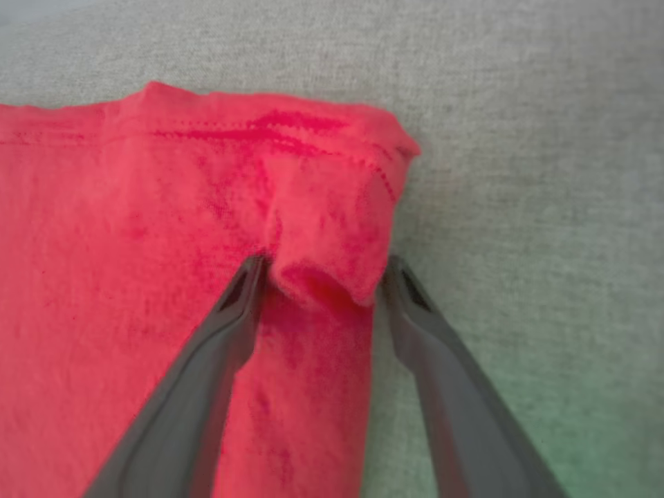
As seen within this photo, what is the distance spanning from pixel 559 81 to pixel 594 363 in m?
0.08

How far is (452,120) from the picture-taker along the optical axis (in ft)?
0.35

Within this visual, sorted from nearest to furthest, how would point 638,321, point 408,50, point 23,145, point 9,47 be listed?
point 638,321, point 408,50, point 23,145, point 9,47

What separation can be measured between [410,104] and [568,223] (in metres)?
0.06

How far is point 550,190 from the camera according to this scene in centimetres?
9.6

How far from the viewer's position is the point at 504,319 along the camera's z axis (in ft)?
0.32

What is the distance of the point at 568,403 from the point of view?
9.1 cm

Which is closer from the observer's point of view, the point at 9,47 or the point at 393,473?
the point at 393,473

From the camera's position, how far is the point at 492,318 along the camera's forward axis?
0.321 ft

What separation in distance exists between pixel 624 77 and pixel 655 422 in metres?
0.09

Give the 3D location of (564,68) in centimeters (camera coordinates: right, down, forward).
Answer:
(6.8, -5.3, 9.8)

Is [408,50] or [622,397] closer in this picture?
[622,397]

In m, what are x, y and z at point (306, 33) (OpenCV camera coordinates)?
(-0.010, -0.083, 0.127)

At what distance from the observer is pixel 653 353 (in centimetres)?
8.4

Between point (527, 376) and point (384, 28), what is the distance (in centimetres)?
12.1

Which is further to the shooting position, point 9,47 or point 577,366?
point 9,47

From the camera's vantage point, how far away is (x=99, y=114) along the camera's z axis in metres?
0.15

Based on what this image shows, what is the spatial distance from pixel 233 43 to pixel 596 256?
150 millimetres

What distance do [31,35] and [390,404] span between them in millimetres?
272

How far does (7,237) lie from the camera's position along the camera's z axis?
0.485ft

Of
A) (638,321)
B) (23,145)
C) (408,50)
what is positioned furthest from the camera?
(23,145)

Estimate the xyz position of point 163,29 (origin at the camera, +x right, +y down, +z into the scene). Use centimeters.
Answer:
(-7.9, -10.3, 15.0)

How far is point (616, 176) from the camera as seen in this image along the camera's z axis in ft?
0.30
